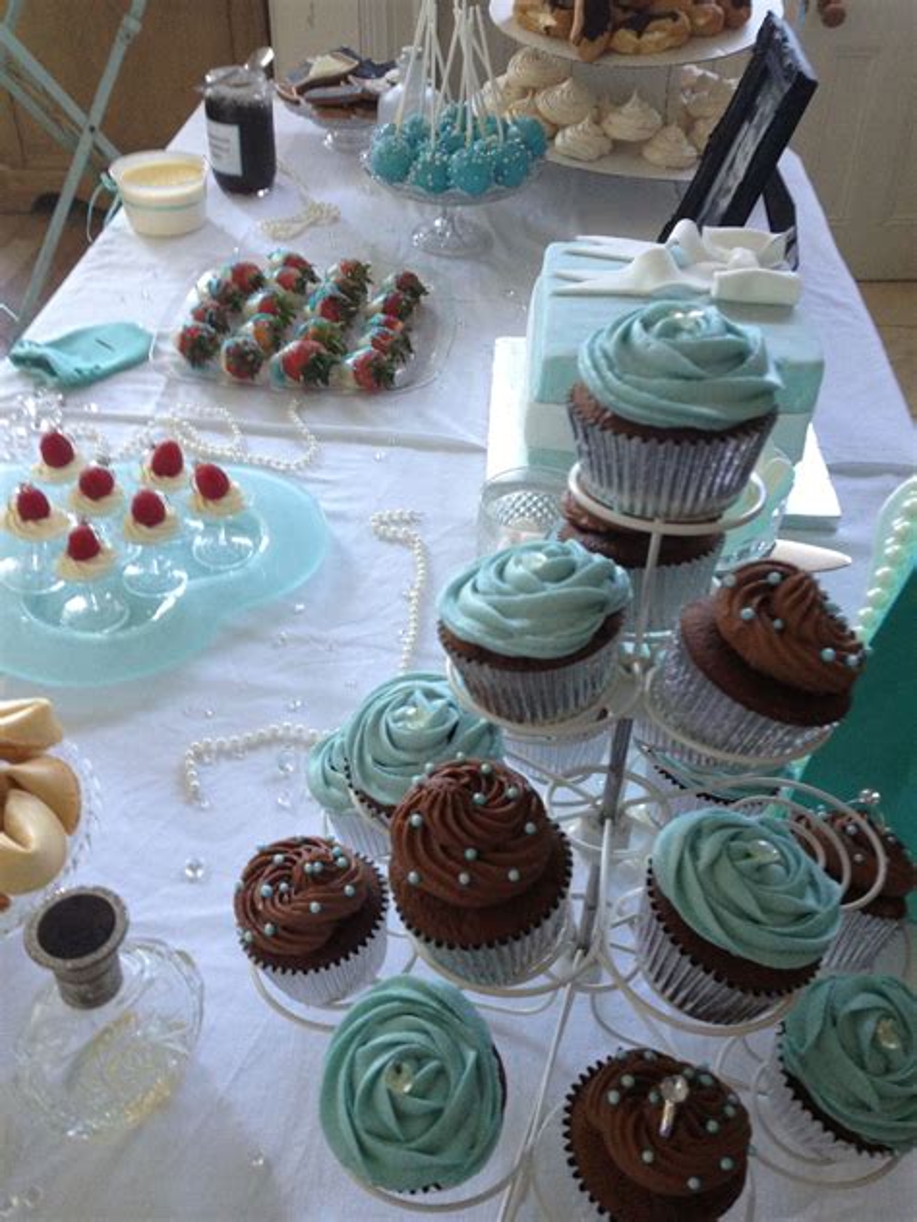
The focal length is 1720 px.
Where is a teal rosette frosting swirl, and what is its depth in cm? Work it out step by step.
Location: (413, 1087)
Endpoints: (411, 1190), (413, 977)
Apparent size = √((413 - 411)² + (1190 - 977)²) = 213 px
True size ≈ 7.5 cm
Distance = focal length × true size / apparent size = 1720 × 7.5 / 213 = 60.6 cm
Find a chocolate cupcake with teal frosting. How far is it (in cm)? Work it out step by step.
Location: (672, 410)
Endpoints: (633, 515), (712, 306)
Apparent size = √((712 - 633)² + (515 - 306)²) = 223 px
True size ≈ 7.3 cm
Distance = focal length × true size / apparent size = 1720 × 7.3 / 223 = 56.3 cm
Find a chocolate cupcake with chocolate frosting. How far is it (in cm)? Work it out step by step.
Location: (480, 871)
Endpoints: (451, 764), (507, 983)
Apparent size = √((507 - 451)² + (983 - 764)²) = 226 px
True size ≈ 7.8 cm
Distance = focal length × true size / apparent size = 1720 × 7.8 / 226 = 59.4 cm
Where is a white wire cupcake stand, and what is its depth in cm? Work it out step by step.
Location: (612, 925)
Endpoints: (589, 1215), (681, 524)
Apparent size = √((681 - 589)² + (1215 - 524)²) = 697 px
True size ≈ 27.4 cm
Distance = focal length × true size / apparent size = 1720 × 27.4 / 697 = 67.6 cm
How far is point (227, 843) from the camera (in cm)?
78.3
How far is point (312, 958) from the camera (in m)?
0.646
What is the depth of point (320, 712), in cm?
85.1
